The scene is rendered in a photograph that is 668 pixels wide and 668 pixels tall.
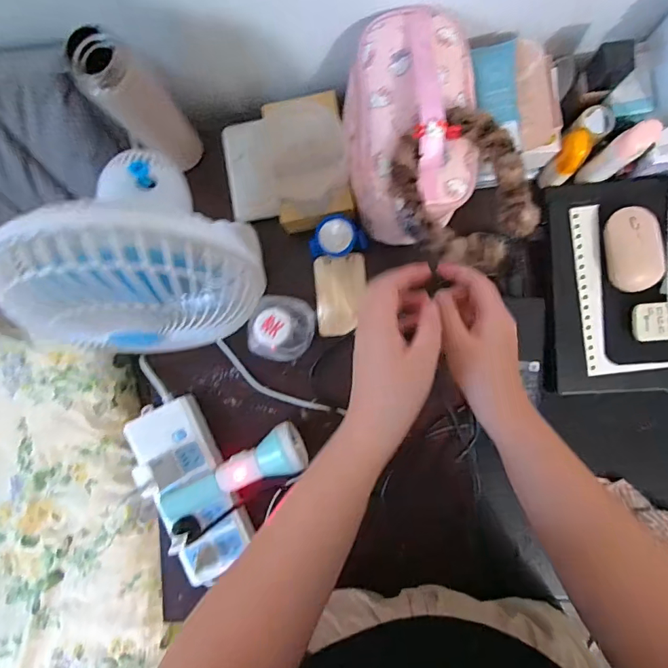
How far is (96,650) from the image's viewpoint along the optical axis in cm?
77.5

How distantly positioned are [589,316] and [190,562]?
1.923 feet

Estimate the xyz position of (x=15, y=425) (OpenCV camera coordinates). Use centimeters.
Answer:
(-52.6, 15.1, 72.9)

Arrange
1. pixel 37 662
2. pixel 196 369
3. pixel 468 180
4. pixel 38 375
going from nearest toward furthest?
pixel 468 180 < pixel 196 369 < pixel 38 375 < pixel 37 662

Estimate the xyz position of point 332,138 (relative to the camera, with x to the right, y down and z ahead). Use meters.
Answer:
(-0.002, -0.230, 0.518)

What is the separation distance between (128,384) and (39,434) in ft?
0.521

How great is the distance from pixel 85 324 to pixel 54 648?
2.497ft

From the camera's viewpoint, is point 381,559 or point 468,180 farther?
point 381,559

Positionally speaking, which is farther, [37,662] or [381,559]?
[37,662]

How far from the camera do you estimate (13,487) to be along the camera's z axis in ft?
2.519

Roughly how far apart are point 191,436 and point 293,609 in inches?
13.20

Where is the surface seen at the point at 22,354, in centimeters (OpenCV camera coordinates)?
(-48.8, 3.1, 69.0)

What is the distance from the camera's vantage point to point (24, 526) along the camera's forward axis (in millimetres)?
772

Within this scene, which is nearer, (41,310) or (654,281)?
(41,310)

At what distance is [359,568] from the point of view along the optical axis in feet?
1.775

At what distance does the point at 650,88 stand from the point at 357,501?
566mm

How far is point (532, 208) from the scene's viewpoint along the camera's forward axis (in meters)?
0.479

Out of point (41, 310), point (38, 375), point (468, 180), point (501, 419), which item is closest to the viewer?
point (41, 310)

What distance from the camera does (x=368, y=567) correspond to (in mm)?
540

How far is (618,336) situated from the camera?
0.538 m

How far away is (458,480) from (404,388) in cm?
28.6

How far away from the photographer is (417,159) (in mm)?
436

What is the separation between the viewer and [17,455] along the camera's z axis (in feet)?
2.441
